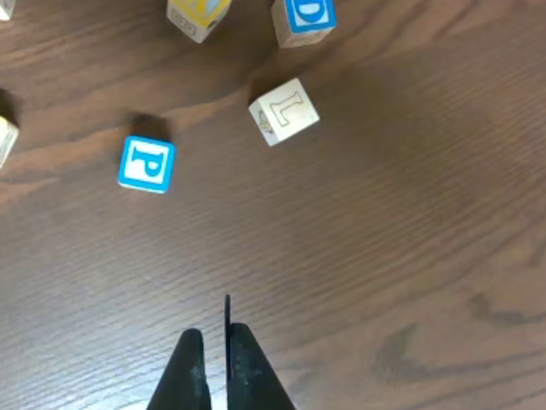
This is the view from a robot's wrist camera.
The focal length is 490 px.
Operator: The blue block at (147, 154) lands on which side, left or right, if the image is flipped side-to-side?
Robot: right
Operator: If the camera had to dodge the blue block at (147, 154), which way should it dodge, left or right?
Robot: right
